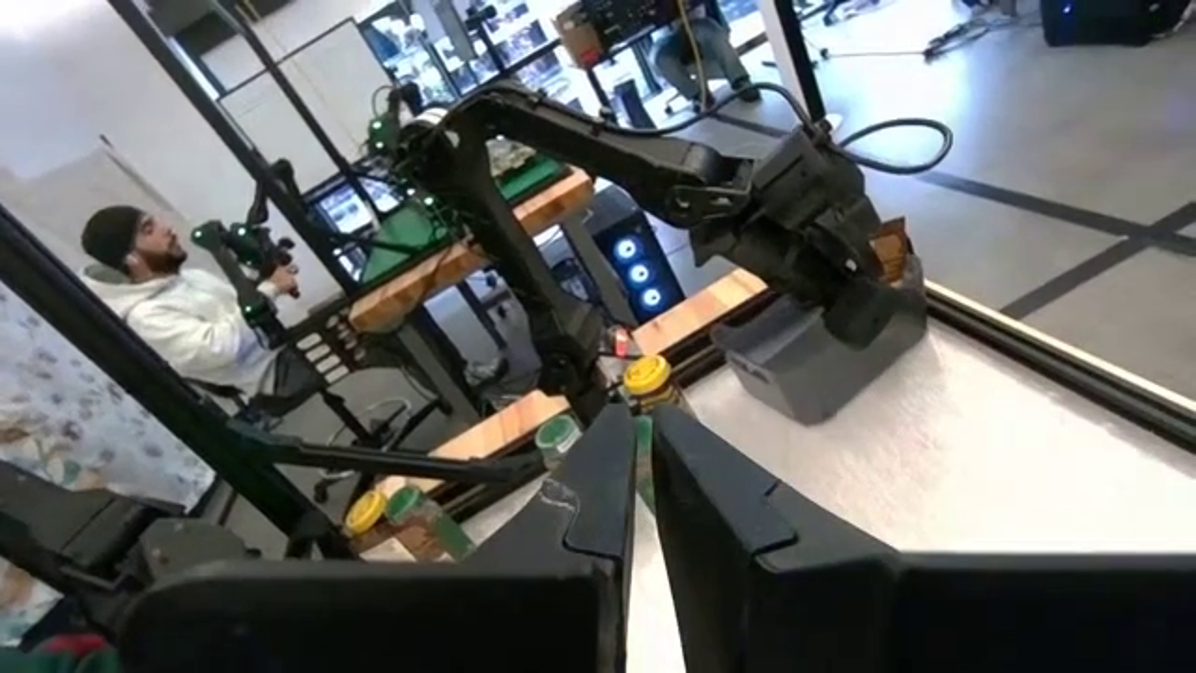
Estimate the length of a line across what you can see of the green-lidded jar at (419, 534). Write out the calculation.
Real span ≈ 5.3 cm
Edge pixels: (406, 548), (443, 511)
Span in the image = √((443 − 406)² + (548 − 511)²) = 52 px
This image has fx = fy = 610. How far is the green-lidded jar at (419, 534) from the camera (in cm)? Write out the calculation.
Distance from the camera = focal length × real span ÷ span in the image = 610 × 5.3 ÷ 52 = 62.2 cm
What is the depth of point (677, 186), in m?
0.52
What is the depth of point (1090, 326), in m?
1.58
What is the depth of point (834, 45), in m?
4.55
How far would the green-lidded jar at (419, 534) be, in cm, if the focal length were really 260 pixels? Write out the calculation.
Distance from the camera = focal length × real span ÷ span in the image = 260 × 5.3 ÷ 52 = 26.5 cm
